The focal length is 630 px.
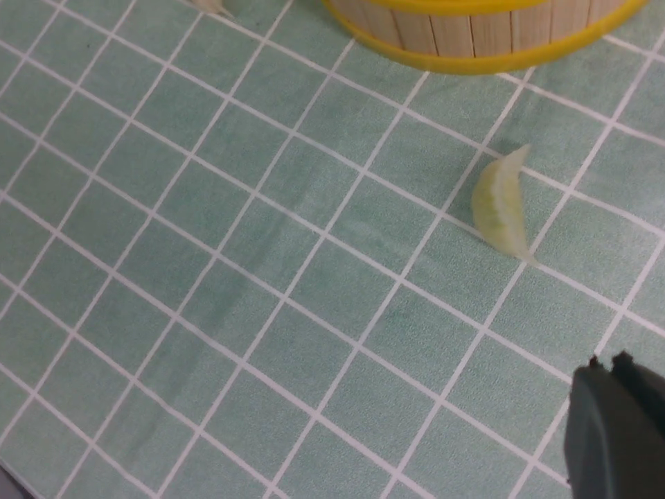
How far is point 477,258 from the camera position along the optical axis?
0.310m

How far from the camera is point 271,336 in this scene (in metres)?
0.331

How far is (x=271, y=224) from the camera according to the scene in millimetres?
347

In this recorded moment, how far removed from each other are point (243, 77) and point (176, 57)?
4.9 cm

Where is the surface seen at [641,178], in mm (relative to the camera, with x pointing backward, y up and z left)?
(-296, 34, -148)

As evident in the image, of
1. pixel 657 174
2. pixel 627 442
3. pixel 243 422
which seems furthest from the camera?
pixel 243 422

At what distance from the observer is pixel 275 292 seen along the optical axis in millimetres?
336

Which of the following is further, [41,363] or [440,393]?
[41,363]

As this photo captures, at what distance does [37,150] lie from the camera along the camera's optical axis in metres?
0.406

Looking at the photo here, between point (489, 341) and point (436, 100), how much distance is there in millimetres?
132

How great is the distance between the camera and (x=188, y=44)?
39.2 centimetres

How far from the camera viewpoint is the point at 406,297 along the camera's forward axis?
0.315 meters

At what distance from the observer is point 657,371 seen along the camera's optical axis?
274mm

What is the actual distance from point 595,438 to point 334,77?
0.985 feet

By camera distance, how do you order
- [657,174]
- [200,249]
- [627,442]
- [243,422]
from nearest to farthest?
[627,442] < [657,174] < [243,422] < [200,249]

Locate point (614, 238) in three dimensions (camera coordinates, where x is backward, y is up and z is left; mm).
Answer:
(-293, 5, -133)

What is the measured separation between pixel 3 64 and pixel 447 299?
13.22 inches

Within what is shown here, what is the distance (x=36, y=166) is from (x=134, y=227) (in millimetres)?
85

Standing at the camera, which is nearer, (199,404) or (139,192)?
(199,404)

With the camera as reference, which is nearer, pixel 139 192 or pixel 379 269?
pixel 379 269

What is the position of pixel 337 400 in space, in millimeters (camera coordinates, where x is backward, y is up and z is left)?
(-313, -75, -3)

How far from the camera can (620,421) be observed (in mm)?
88

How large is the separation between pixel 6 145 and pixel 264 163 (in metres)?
0.180
